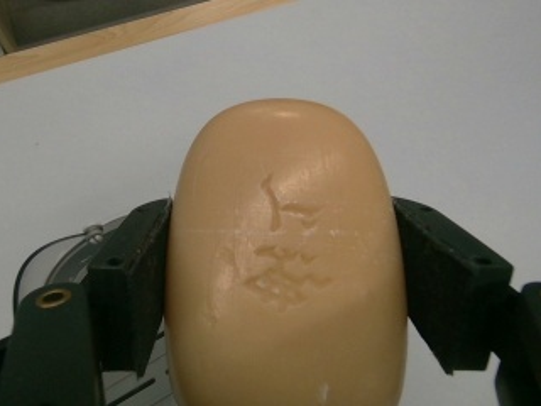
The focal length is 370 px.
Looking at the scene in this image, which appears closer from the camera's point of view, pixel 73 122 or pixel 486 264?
pixel 486 264

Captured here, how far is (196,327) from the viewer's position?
69 mm

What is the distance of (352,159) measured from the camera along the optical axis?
8.5 cm

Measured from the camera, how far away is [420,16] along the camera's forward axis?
1.307ft

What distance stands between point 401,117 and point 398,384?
0.894 feet

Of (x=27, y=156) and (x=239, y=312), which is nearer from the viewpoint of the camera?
(x=239, y=312)

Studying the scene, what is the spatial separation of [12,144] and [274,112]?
0.910 feet

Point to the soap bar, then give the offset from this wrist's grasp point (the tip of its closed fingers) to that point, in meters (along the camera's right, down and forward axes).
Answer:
[286,261], offset (0.003, 0.004, -0.042)

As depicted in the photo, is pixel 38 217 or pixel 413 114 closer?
pixel 38 217

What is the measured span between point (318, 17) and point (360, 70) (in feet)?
0.300

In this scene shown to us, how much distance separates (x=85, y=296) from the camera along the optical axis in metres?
0.062

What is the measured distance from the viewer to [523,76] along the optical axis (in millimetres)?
350

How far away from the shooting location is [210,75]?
1.084 feet

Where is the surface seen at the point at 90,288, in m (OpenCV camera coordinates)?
(-0.032, 0.015, 0.063)

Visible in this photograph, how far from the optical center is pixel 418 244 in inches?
3.22

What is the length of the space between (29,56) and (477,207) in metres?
0.436

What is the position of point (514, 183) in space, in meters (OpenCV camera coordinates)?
(0.177, -0.014, 0.281)

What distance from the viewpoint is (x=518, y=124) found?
315 millimetres
